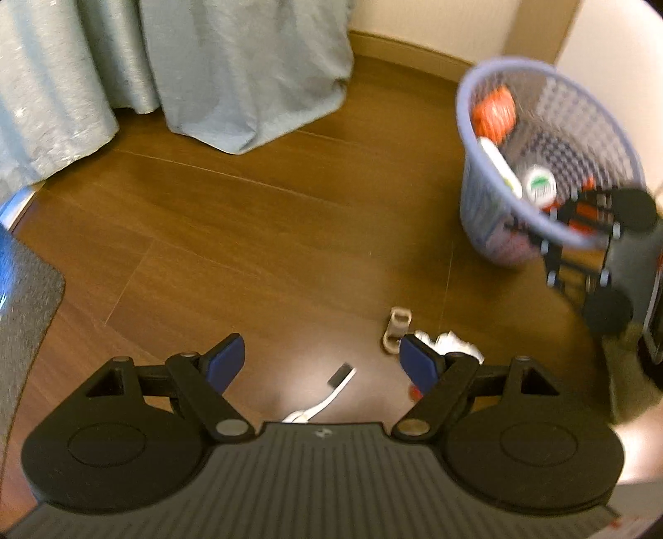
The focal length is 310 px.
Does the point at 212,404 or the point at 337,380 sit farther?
the point at 337,380

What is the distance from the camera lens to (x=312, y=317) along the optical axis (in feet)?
1.152

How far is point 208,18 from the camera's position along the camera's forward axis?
30.0 centimetres

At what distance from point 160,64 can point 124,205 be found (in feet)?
0.777

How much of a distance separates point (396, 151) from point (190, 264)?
376mm

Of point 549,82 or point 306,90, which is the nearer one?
point 549,82

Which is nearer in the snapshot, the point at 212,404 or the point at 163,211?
the point at 212,404

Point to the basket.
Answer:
(489, 199)

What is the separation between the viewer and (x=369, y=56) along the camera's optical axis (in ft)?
2.303

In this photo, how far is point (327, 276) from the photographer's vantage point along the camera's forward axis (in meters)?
0.378

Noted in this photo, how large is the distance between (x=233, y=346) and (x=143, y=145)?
56.3 cm

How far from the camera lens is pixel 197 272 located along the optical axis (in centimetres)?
37.1

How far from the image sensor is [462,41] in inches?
22.37

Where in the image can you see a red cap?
[414,392]

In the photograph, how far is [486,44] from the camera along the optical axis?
543 millimetres

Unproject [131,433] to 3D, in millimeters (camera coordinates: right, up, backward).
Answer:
(-43, -36, -50)

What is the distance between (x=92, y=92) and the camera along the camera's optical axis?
36.1 centimetres

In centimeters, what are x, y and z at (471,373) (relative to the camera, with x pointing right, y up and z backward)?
(4.3, -3.2, -8.3)

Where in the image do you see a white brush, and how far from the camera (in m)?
[341, 384], 0.314 m

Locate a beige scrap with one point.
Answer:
[397, 328]

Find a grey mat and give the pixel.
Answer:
[25,299]

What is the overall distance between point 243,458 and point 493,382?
7.4 cm
